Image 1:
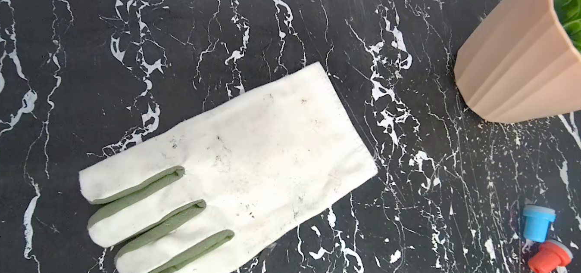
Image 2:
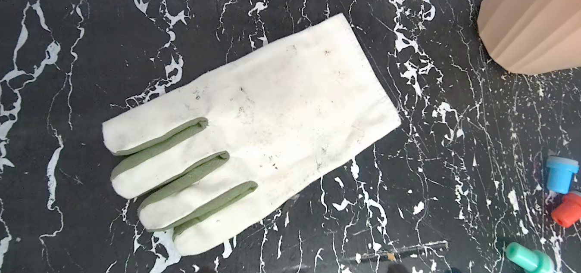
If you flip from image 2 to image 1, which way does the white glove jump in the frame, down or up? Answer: Down
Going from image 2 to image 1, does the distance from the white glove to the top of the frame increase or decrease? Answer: Increase
